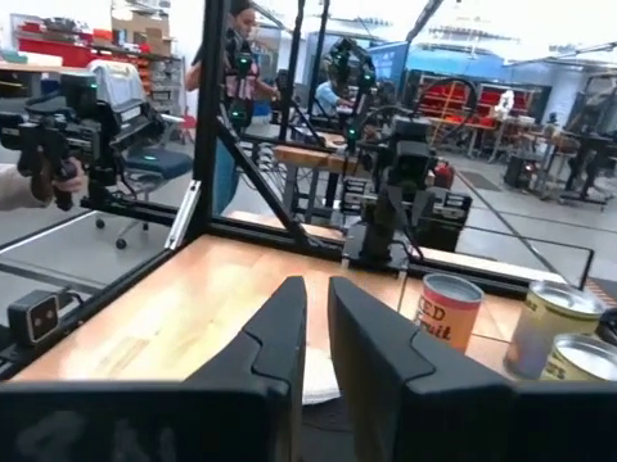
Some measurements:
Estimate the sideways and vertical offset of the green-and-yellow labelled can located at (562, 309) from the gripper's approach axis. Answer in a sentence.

It's 27.4 cm to the right and 16.6 cm down in the gripper's frame.

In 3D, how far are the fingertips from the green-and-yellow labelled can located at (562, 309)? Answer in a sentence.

Distance from the claw tips to the green-and-yellow labelled can located at (562, 309) is estimated at 41.6 cm.

